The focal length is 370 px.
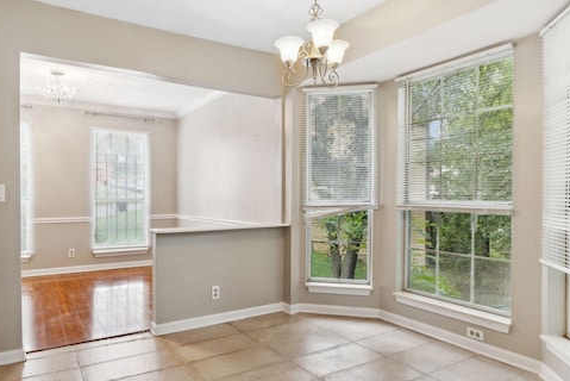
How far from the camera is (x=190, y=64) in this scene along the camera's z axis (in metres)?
3.42

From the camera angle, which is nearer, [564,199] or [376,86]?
[564,199]

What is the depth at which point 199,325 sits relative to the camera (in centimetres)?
345

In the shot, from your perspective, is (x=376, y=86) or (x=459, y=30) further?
(x=376, y=86)

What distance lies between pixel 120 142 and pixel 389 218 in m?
4.63

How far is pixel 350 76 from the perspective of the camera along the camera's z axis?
12.2ft

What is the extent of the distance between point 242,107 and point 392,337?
3.12 meters

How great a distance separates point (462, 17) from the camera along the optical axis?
2.56m

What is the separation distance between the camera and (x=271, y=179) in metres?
4.23

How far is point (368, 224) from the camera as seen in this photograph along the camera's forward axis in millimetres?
3929

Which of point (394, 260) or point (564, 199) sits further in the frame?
point (394, 260)

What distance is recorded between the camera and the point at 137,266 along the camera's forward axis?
616cm

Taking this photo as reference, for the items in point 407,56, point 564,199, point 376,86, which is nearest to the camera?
point 564,199

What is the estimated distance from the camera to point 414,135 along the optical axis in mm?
3627

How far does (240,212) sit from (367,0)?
2790mm

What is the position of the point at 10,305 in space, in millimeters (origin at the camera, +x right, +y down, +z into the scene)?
(-2016, 842, 2540)

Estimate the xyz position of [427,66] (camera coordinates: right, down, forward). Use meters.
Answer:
(1.25, -1.10, 3.45)

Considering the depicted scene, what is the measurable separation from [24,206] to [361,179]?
490 centimetres

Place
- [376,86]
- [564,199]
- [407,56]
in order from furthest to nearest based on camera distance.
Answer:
[376,86] > [407,56] > [564,199]

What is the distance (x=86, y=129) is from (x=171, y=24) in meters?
3.43

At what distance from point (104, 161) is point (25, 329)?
11.0 ft

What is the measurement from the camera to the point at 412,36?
112 inches

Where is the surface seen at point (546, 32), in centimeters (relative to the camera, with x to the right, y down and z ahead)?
(173, -105, 267)
